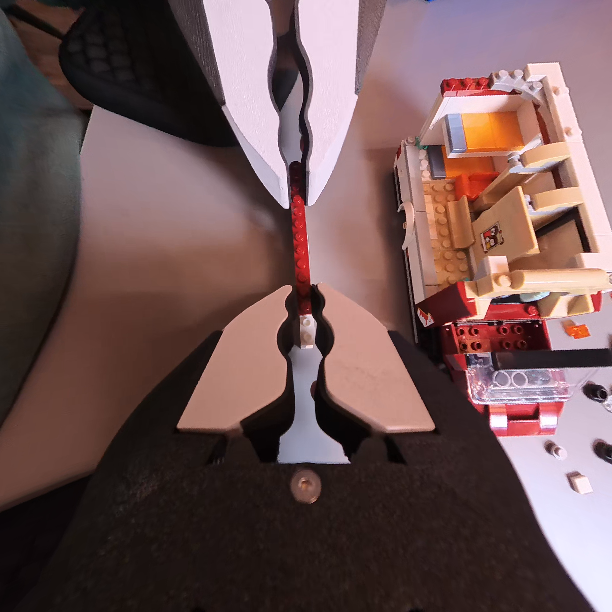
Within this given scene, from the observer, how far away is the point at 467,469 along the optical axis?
0.06m

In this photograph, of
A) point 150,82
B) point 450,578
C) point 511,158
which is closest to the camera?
point 450,578

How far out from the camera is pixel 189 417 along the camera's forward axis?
6.6cm

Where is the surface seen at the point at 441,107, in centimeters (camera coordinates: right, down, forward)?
(7.7, -11.3, 14.5)

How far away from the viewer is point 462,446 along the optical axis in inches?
2.35

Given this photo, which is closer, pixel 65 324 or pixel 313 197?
pixel 313 197

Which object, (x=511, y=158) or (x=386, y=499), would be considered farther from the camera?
(x=511, y=158)

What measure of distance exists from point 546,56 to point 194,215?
32.5 centimetres

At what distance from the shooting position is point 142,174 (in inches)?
7.77

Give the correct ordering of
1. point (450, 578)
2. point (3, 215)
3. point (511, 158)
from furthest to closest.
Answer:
point (3, 215)
point (511, 158)
point (450, 578)

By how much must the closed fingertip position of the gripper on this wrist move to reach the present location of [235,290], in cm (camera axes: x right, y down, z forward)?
(-4.8, -0.2, 3.3)

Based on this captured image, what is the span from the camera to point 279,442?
15.6 centimetres

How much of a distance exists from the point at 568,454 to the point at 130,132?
37.9 cm

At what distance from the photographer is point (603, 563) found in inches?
5.62

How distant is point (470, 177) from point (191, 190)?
0.639 ft

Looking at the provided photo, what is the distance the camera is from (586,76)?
0.21 meters

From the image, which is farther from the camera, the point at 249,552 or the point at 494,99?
the point at 494,99

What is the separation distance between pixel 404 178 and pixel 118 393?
0.23 metres

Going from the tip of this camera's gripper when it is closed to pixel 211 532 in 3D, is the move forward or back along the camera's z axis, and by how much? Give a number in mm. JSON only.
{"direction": "back", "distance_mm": 101}

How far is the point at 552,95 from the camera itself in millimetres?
127

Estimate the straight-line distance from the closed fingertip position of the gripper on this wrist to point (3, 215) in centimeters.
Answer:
18.5

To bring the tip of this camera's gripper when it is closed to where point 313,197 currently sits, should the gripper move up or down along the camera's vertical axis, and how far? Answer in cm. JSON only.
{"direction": "up", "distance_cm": 5.5}

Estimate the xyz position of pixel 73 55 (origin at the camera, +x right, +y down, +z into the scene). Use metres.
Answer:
(-0.179, -0.193, 0.197)

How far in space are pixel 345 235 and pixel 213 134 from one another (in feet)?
0.41

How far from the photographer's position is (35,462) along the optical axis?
154 millimetres

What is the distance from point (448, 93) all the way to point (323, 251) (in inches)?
4.27

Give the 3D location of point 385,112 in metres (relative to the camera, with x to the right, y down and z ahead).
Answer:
(0.065, -0.157, 0.209)
